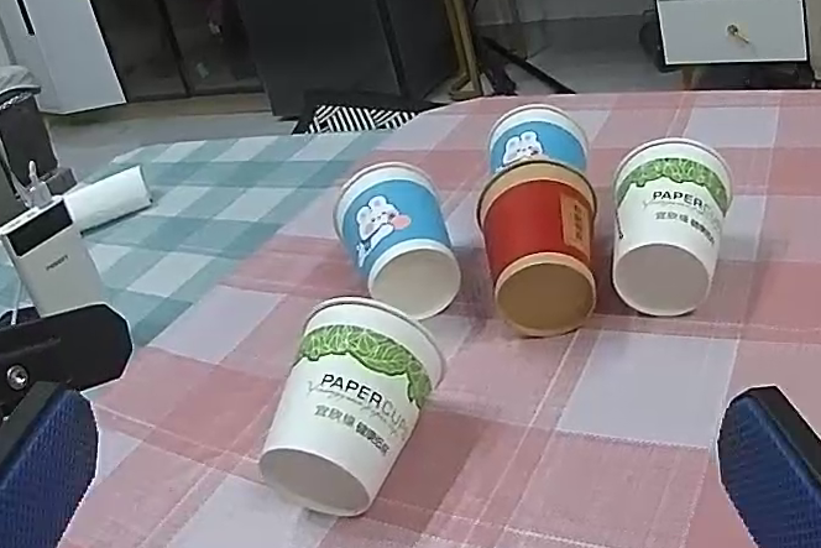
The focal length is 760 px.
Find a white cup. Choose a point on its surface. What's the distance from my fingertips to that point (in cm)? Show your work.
Where the fingertips would meet: at (409, 392), depth ~ 12.9 cm
White cup: at (361, 381), depth ~ 32.8 cm
Forward = object depth - fingertip depth = 32.8 - 12.9 = 19.9 cm
Right of the fingertips ~ -1.9 cm
Down from the fingertips ~ 5.1 cm
Straight-line distance = sqrt(forward**2 + right**2 + down**2) = sqrt(19.9**2 + (-1.9)**2 + 5.1**2) = 20.6 cm
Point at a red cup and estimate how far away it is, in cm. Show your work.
Position in the image: (540, 208)
Opposite edges: (535, 160), (538, 335)
Span in the image = sqrt((538 - 535)**2 + (335 - 160)**2) = 175 px
Actual span ~ 10.3 cm
Depth = focal length * actual span / span in the image = 760 * 10.3 / 175 = 44.7 cm
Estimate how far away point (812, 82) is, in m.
1.607
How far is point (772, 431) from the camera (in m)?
0.097
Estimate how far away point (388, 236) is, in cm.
44.4
